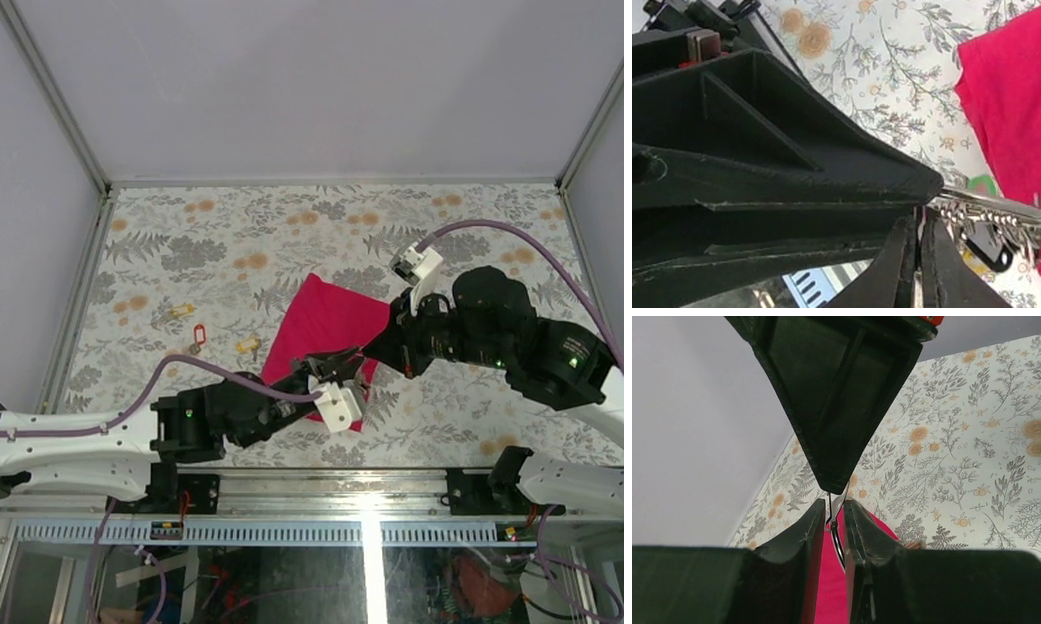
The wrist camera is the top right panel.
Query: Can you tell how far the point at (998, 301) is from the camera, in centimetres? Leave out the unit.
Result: 8.3
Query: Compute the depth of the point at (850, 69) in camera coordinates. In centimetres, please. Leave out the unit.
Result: 54.5
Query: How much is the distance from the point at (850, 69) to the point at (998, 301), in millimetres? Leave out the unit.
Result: 475
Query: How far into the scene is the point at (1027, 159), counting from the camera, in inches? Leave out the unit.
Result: 16.3
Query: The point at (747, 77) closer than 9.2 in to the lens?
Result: Yes
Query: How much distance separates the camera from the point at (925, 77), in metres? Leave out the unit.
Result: 0.501
